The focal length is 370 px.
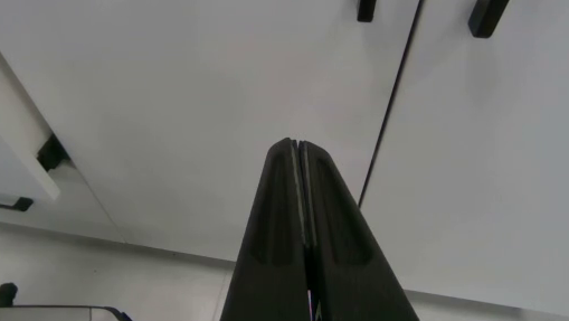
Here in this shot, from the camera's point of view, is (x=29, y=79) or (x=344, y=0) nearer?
(x=344, y=0)

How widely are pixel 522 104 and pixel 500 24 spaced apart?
8.2 centimetres

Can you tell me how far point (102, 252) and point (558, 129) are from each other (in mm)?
781

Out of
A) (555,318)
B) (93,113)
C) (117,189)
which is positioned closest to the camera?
(93,113)

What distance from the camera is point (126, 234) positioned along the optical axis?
2.140 feet

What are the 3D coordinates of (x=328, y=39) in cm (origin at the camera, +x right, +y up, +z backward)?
(3.4, 9.5, -28.6)

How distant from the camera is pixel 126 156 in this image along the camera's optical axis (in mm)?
459

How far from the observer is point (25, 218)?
26.40 inches

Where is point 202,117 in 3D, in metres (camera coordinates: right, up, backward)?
(-0.087, 0.045, -0.382)

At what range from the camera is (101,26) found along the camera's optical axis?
31.2 cm

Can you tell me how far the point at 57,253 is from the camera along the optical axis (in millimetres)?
738

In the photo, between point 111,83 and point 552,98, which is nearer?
point 552,98

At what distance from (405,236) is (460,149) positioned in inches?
6.95

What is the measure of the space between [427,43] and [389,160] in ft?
0.451

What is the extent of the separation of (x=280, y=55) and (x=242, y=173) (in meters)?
0.182

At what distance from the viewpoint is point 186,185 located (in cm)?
48.9

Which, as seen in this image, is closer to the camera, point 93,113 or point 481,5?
point 481,5

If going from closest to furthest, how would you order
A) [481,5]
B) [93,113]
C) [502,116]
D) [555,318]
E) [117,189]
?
1. [481,5]
2. [502,116]
3. [93,113]
4. [117,189]
5. [555,318]

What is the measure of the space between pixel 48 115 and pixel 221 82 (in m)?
0.242

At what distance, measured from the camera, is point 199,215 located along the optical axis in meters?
0.551

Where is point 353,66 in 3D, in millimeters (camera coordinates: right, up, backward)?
(57, 77, -302)

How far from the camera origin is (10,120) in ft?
1.324

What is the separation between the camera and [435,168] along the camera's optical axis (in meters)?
0.375
